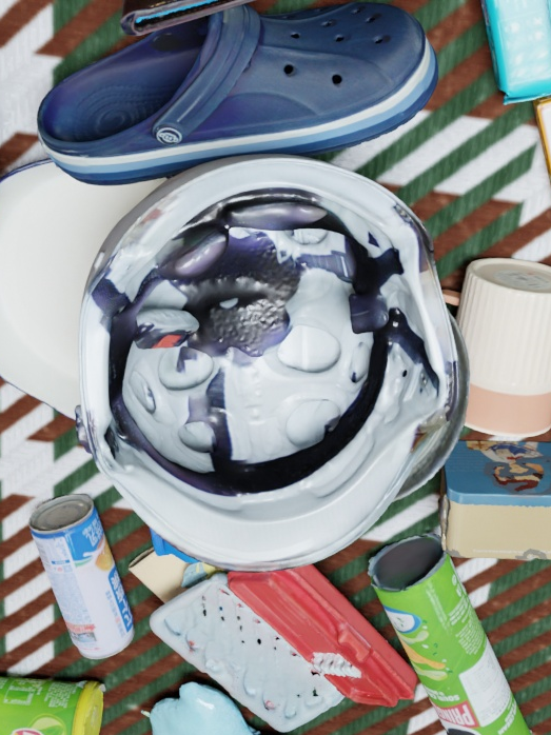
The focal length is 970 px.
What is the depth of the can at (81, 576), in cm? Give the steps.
Edges: (55, 497), (110, 656)
Actual size ≈ 14.0 cm
Size in the image = sqrt((110 - 55)^2 + (656 - 497)^2) = 168 px
Depth = focal length * actual size / size in the image = 970 * 14.0 / 168 = 80.8 cm
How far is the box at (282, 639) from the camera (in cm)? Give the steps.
Edges: (150, 617), (414, 692)
Actual size ≈ 23.2 cm
Size in the image = sqrt((414 - 150)^2 + (692 - 617)^2) = 274 px
Depth = focal length * actual size / size in the image = 970 * 23.2 / 274 = 82.1 cm
